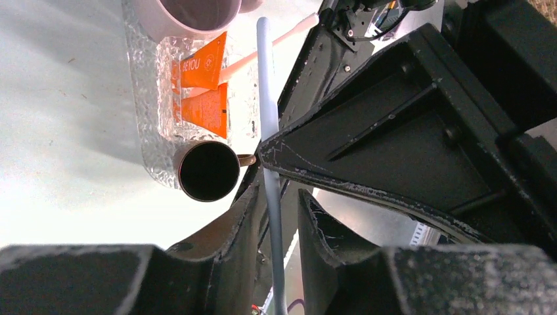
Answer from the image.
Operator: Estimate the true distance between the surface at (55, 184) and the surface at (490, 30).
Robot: approx 15.3 in
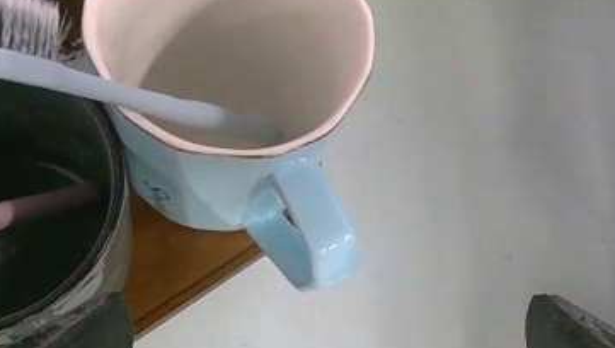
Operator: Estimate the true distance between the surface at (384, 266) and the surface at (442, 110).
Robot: approx 3.6 in
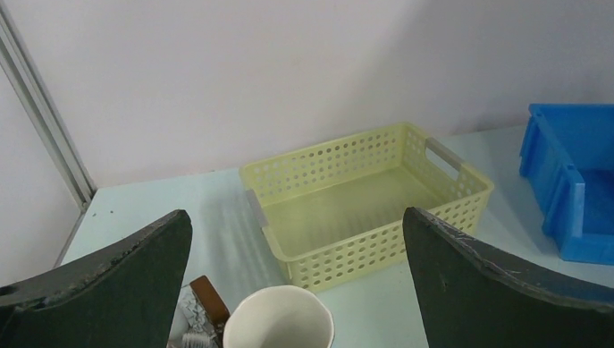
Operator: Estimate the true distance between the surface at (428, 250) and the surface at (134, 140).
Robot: approx 26.3 in
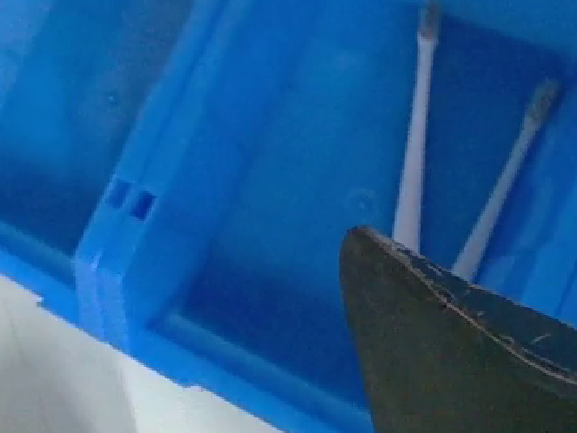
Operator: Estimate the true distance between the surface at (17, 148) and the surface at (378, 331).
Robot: approx 12.5 in
